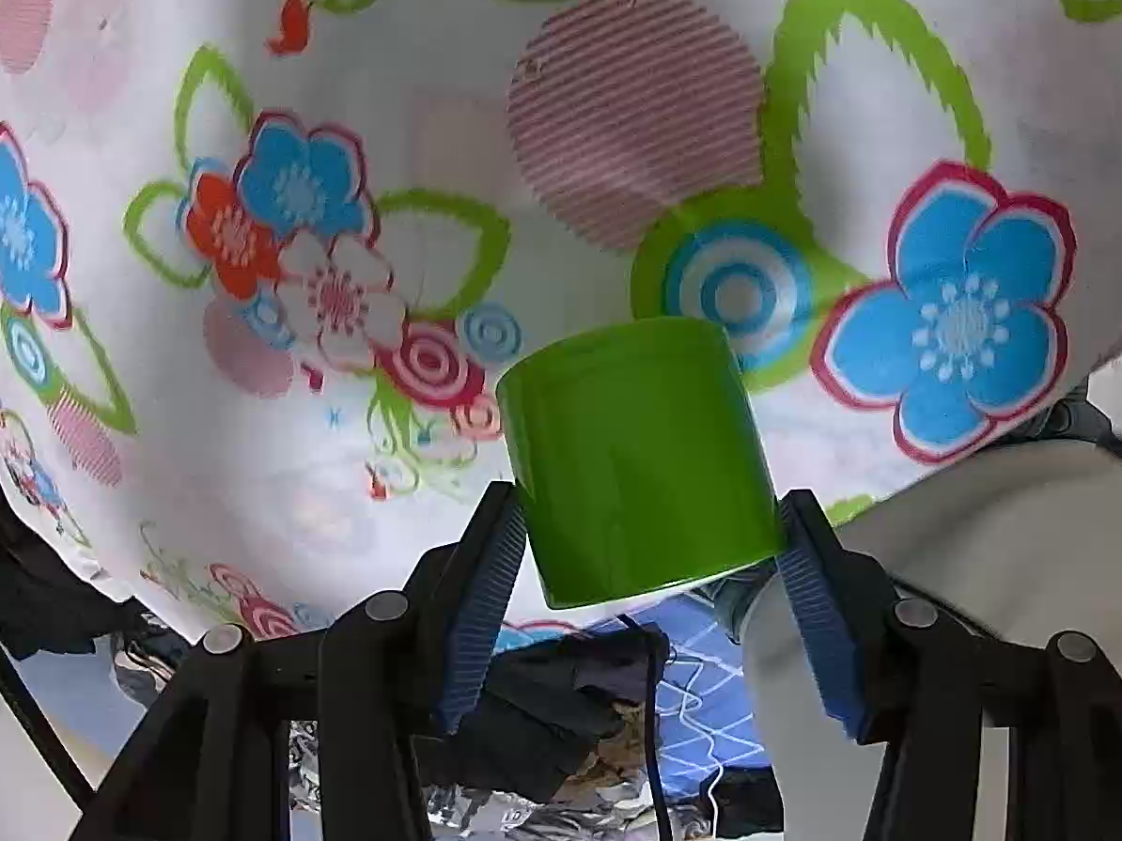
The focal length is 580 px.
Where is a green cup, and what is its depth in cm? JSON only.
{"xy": [641, 474], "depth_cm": 9.4}
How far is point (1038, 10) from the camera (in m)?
0.100
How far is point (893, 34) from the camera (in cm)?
10.8
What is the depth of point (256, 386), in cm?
15.9
